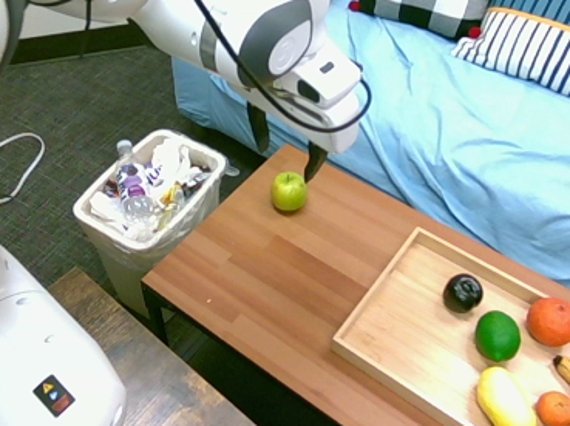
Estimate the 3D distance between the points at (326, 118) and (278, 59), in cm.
14.6
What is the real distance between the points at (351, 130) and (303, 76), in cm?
9.6
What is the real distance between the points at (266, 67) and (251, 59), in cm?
1.9
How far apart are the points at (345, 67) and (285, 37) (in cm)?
13.7
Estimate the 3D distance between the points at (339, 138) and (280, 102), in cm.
9.8
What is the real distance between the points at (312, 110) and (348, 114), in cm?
4.7
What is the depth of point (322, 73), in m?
0.697
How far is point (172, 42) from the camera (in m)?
0.640
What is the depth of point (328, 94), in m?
0.687
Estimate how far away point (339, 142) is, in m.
0.737
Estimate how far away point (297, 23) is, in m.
0.599
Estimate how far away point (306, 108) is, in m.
0.752
